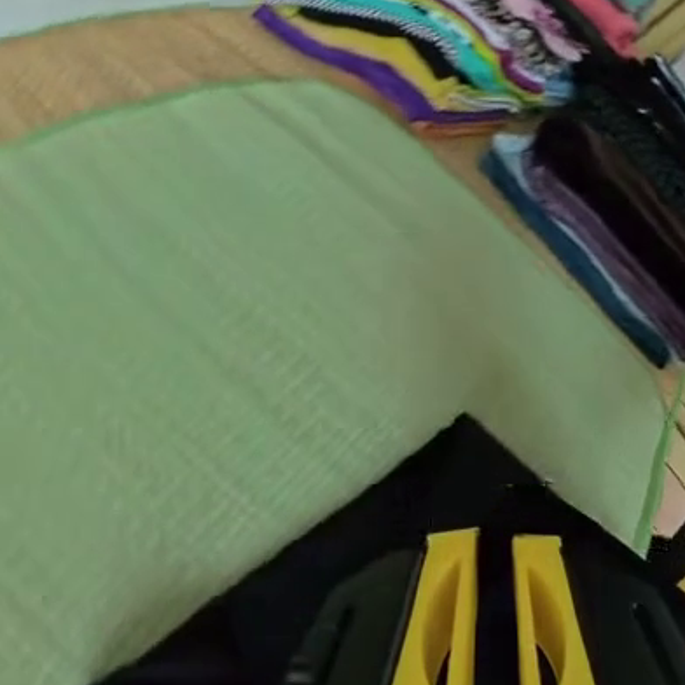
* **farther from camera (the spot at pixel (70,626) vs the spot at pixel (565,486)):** the spot at pixel (565,486)
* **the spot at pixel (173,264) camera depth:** 47.4 centimetres
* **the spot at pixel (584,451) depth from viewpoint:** 53.9 centimetres
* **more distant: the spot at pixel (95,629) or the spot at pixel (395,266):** the spot at pixel (395,266)
